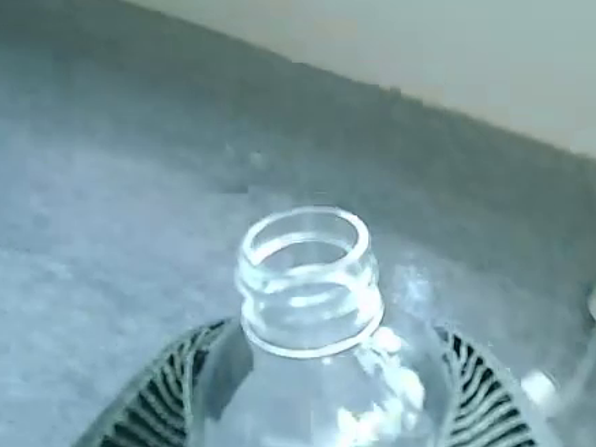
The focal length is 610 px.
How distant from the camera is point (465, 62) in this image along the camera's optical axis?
1.559 ft

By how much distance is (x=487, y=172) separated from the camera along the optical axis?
0.438 metres

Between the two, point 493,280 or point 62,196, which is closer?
point 493,280

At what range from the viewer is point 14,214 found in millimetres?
404

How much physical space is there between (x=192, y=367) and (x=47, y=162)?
37.6cm

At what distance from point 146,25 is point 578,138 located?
0.423 m

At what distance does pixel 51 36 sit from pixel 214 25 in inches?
5.98

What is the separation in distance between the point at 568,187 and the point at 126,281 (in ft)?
0.992

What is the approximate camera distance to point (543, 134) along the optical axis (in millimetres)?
468

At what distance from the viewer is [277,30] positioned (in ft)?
1.888

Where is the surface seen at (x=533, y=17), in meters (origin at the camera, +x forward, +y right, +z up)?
(0.424, 0.167, 0.147)

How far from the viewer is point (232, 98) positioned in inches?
20.33

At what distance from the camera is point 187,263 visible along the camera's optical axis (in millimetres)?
370

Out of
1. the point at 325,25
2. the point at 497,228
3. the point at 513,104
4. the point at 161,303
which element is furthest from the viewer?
the point at 325,25

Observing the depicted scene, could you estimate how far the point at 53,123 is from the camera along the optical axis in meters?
0.487

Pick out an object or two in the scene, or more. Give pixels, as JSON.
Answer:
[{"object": "clear plastic bottle", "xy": [308, 282]}]

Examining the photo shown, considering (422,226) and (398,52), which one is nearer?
(422,226)

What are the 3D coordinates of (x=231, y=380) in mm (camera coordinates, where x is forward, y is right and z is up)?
(112, -12, -28)
